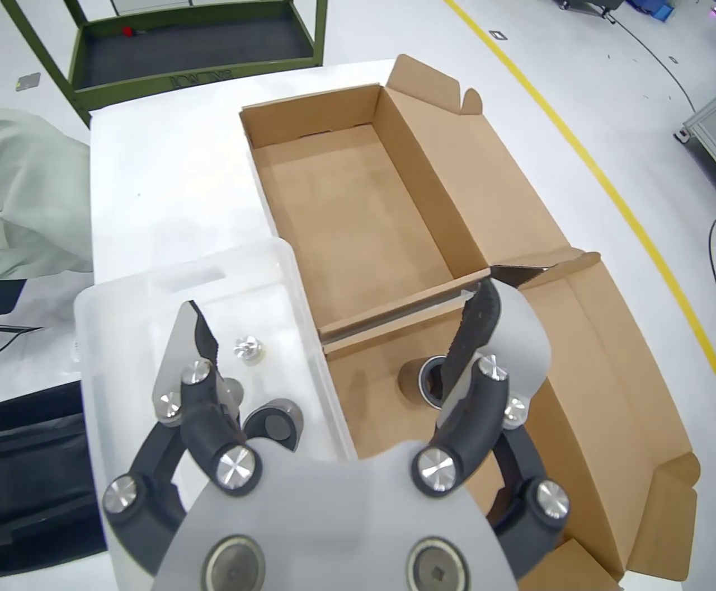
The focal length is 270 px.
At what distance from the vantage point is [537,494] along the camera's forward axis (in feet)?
0.205

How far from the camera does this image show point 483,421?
0.068 metres

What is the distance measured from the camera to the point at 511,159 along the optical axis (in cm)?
49.1

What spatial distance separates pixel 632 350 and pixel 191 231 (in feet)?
2.177

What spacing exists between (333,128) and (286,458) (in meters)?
0.471

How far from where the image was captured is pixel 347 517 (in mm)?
50

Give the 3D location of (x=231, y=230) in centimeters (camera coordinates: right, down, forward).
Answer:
(-16.5, -7.3, 36.4)

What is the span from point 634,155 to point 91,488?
282.7cm

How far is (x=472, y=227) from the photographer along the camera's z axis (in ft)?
1.069

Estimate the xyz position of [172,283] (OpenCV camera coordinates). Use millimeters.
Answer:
(-178, 0, 261)

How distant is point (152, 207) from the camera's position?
363 mm

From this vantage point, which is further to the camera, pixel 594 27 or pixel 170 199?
pixel 594 27

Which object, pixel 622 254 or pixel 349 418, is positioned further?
pixel 622 254

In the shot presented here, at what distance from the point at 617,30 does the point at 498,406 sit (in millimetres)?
4399

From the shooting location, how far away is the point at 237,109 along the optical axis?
0.434m

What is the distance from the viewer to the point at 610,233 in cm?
124.8

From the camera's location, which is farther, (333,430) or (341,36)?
(341,36)
